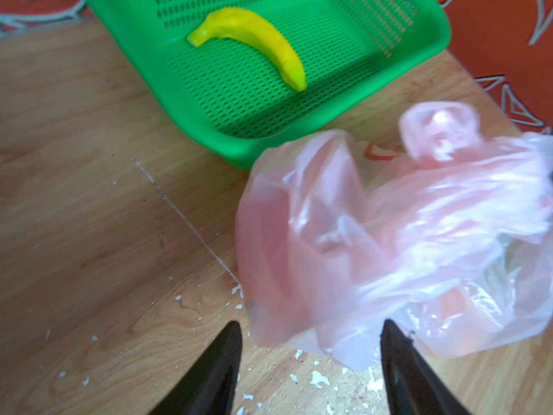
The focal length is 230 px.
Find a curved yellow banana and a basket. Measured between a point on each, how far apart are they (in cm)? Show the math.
Curved yellow banana: pixel (236, 23), depth ≈ 30.1 cm
Basket: pixel (358, 42), depth ≈ 39.5 cm
Difference across the image ≈ 18.3 cm
Depth difference = 39.5 - 30.1 = 9.4 cm
Distance = √(difference across the image² + depth difference²) = √(18.3² + 9.4²) = 20.6 cm
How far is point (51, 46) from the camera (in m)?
0.263
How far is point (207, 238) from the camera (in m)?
0.237
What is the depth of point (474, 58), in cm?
51.0
